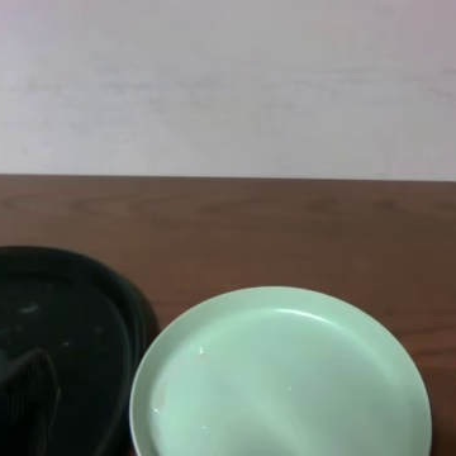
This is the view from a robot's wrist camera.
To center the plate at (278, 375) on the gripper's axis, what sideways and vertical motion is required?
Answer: The sideways and vertical offset from the gripper's axis to the plate at (278, 375) is 2.1 cm right and 14.9 cm down.
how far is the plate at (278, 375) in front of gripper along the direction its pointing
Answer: The forward distance from the fingertips along the gripper's pointing direction to the plate at (278, 375) is 15.3 cm.
